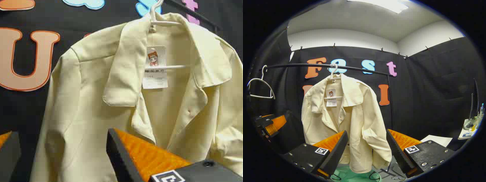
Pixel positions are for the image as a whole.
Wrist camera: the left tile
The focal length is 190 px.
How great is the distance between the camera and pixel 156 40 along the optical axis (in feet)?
1.192

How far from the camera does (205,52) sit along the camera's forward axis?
349 mm

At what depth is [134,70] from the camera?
0.328 metres

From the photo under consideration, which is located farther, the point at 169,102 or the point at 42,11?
the point at 42,11

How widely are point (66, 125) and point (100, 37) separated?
0.204 m

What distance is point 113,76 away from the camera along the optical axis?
0.324 metres

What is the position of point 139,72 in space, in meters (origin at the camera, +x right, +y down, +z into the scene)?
(0.032, -0.035, 0.332)

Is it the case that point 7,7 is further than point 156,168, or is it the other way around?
point 7,7

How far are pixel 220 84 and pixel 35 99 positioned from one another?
2.227 feet

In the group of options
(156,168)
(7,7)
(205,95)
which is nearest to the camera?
(156,168)

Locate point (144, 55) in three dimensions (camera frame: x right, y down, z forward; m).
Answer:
(0.043, -0.070, 0.332)

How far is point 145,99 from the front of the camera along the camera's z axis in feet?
1.221

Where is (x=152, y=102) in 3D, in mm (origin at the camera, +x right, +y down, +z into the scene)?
(62, 28, 377)

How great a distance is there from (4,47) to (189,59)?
27.66 inches

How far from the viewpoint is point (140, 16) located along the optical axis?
902 mm

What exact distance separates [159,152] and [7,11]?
857 mm

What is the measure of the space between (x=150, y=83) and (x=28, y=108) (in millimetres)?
575

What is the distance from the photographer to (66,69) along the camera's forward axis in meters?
0.335

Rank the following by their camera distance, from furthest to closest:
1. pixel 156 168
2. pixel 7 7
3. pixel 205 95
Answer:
pixel 7 7 > pixel 205 95 > pixel 156 168

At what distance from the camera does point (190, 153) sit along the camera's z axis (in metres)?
0.357

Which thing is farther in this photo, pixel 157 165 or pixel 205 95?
pixel 205 95

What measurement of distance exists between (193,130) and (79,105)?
241mm

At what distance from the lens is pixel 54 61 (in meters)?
0.771
